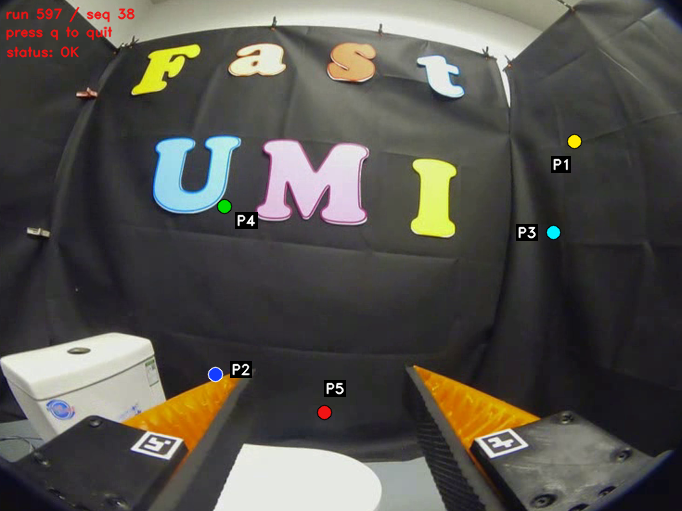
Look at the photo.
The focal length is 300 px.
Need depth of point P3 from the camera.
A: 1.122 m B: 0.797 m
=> B
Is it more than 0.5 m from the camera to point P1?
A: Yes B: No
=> A
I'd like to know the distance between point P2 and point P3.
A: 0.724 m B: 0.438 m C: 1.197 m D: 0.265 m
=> C
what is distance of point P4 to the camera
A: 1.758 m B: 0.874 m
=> B
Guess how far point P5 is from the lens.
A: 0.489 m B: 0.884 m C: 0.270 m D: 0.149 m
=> B
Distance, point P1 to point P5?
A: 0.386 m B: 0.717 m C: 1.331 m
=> C
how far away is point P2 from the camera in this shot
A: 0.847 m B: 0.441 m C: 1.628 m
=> A
